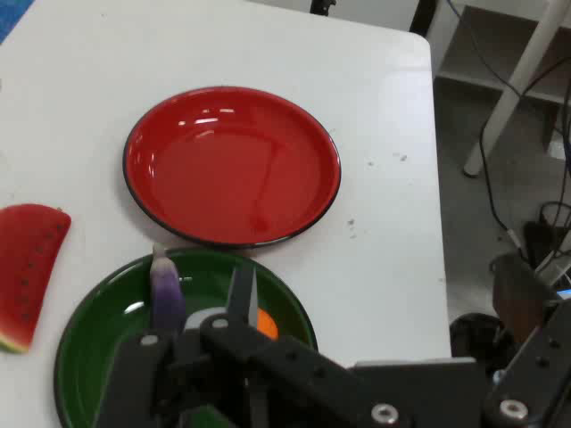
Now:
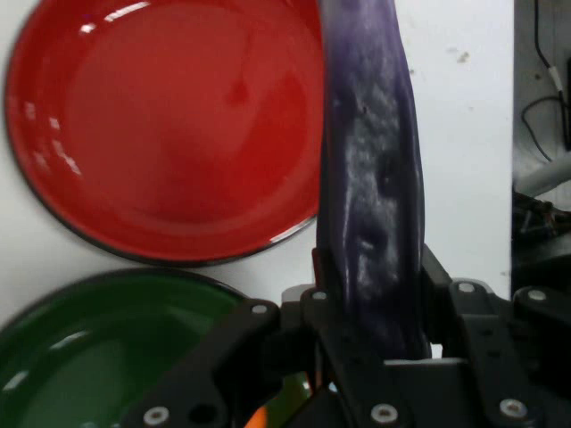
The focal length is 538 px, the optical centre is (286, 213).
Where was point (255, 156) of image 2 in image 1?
[272, 201]
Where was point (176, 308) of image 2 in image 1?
[219, 275]
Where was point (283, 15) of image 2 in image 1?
[291, 131]
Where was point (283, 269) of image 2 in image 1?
[289, 265]
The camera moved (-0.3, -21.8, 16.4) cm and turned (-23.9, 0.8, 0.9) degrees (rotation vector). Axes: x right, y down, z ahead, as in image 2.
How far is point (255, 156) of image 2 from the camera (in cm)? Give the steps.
Match in image 1: (272, 201)
Lens distortion: small
Without the rotation = (272, 201) rotated by (23.9, -0.8, -0.9) degrees = (260, -40)
Parallax in y = -40 - 156 = -196 px
Pixels from centre = -40 - 213 = -253 px
Depth = (focal length × move down - pixels from centre × move ahead) / parallax = (538 × (-21.8) - (-253) × 16.4) / (-196) = (-11728.4 - (-4149.2)) / (-196) = -7579.2 / (-196) = 38.7 cm
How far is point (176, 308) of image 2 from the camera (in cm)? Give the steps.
Match in image 1: (219, 275)
Lens distortion: small
Without the rotation = (219, 275) rotated by (23.9, -0.8, -0.9) degrees = (208, 46)
Parallax in y = 46 - 308 = -262 px
Pixels from centre = 46 - 213 = -167 px
Depth = (focal length × move down - pixels from centre × move ahead) / parallax = (538 × (-21.8) - (-167) × 16.4) / (-262) = (-11728.4 - (-2738.8)) / (-262) = -8989.6 / (-262) = 34.3 cm
